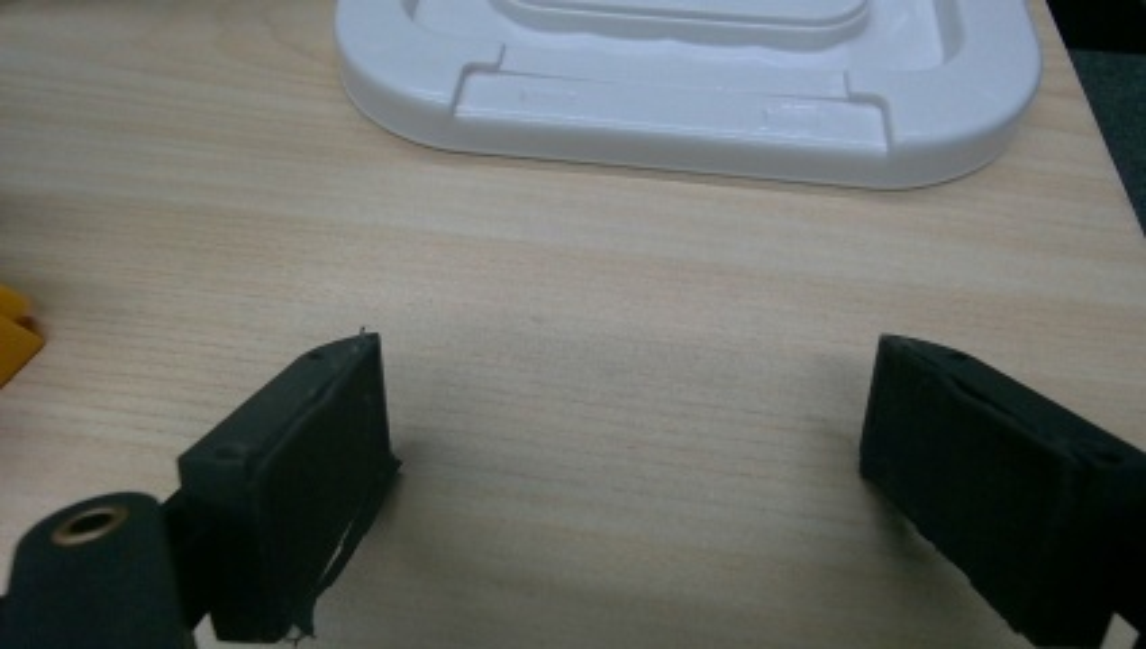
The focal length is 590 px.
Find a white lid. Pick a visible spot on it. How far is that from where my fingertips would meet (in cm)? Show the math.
Where the fingertips would meet: pixel (618, 358), depth ≈ 11.2 cm
White lid: pixel (866, 93), depth ≈ 12.5 cm
Forward = object depth − fingertip depth = 12.5 − 11.2 = 1.3 cm
Right of the fingertips ≈ 5.4 cm
Down from the fingertips ≈ -5.6 cm
Distance = √(forward² + right² + down²) = √(1.3² + 5.4² + (-5.6)²) = 7.9 cm
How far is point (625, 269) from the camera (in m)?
0.119
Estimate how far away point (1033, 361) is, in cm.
10.9
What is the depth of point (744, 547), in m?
0.093
